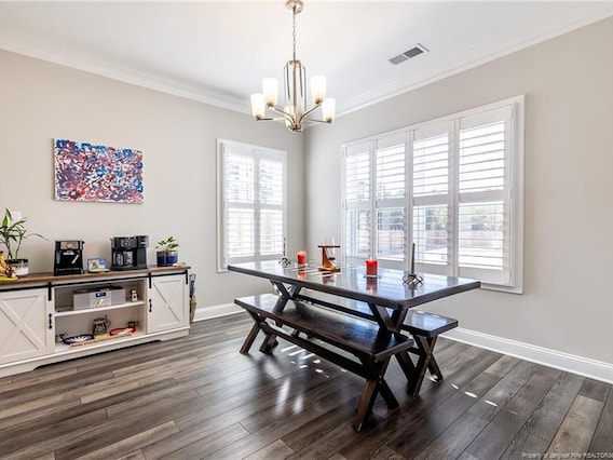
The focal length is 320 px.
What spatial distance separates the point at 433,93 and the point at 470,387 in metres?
2.95

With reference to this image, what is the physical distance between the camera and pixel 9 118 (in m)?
2.86

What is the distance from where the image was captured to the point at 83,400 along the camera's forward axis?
221 cm

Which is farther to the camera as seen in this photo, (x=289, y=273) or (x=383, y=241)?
(x=383, y=241)

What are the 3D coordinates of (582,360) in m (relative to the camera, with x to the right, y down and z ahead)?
(2.25, 1.07, 2.73)

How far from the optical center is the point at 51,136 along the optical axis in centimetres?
306

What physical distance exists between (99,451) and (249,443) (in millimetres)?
816

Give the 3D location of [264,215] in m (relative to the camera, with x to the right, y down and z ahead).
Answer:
(-0.62, -0.21, 4.71)

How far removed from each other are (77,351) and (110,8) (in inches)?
117

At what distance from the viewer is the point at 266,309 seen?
292cm

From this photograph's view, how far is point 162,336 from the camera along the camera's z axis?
337 cm

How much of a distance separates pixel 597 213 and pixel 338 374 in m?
2.45

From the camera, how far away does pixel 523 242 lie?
9.92 ft

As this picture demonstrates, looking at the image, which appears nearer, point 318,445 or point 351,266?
point 318,445

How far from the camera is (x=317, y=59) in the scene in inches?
132

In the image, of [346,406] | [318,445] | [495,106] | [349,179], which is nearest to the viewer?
[318,445]

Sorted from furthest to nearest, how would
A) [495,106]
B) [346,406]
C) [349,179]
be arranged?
[349,179] > [495,106] > [346,406]

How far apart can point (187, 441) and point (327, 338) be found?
3.43 ft

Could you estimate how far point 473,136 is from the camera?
3298mm

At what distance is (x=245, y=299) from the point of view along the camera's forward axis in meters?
3.27

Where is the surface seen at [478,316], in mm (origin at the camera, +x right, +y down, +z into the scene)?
(1749, 888, 3354)

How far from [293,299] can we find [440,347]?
158 cm

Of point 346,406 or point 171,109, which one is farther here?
point 171,109
